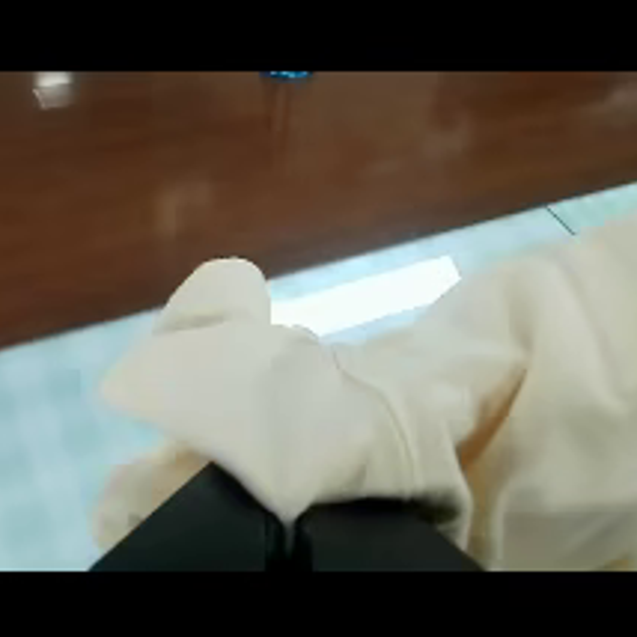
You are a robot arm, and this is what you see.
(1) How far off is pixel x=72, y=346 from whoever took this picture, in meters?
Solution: Looks like 0.815 m.
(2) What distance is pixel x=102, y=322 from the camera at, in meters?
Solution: Around 0.843 m.
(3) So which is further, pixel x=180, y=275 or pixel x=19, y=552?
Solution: It would be pixel x=180, y=275.
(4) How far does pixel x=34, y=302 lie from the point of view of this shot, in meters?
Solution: Around 0.845 m.
